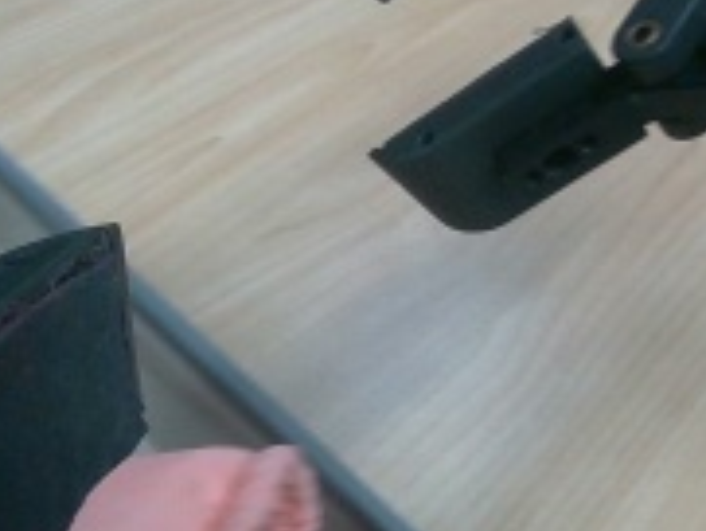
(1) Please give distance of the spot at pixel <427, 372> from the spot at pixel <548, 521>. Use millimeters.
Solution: That's roughly 68 mm.
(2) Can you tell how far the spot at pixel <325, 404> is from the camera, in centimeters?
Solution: Close to 30.6 cm.
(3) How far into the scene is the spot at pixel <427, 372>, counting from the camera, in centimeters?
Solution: Maybe 31.3 cm.
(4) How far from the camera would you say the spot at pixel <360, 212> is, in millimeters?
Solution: The depth is 362 mm.
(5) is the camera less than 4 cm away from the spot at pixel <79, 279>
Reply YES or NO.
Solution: NO
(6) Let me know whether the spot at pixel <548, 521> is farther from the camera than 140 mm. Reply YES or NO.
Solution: YES
